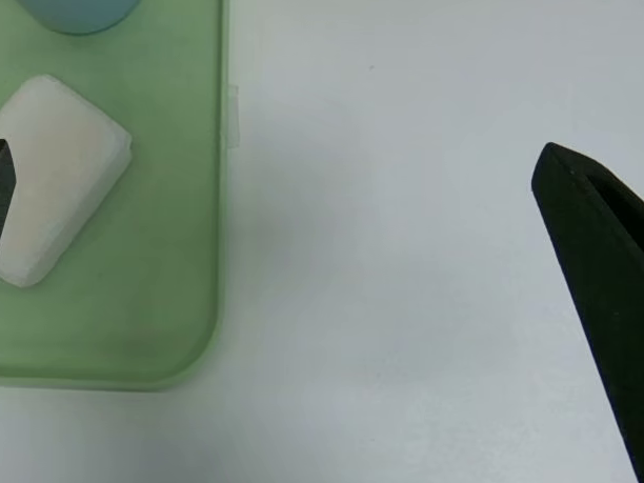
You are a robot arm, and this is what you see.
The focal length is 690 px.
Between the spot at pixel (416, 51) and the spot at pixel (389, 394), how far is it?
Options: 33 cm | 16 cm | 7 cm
16 cm

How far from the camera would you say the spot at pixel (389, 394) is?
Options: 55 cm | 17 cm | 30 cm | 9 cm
30 cm

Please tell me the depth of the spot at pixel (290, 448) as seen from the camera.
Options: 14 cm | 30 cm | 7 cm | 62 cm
30 cm

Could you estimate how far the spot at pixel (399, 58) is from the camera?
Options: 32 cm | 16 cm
32 cm

